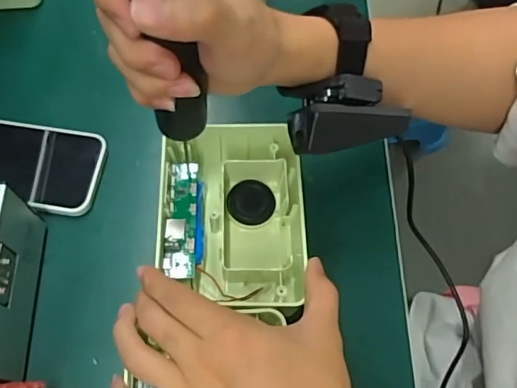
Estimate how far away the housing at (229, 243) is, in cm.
36.5
